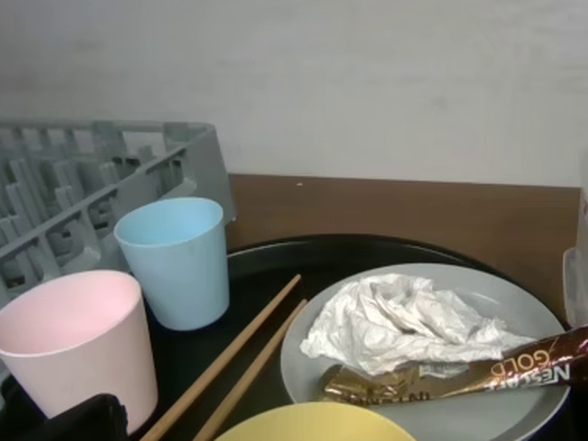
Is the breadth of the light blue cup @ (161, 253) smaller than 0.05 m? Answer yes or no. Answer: No
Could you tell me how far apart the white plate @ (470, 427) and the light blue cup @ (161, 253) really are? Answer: 0.223 m
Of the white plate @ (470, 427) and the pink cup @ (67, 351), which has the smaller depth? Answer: The pink cup
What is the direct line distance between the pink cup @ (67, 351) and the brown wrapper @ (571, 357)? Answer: 0.257 m
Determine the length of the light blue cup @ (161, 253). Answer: 0.099 m
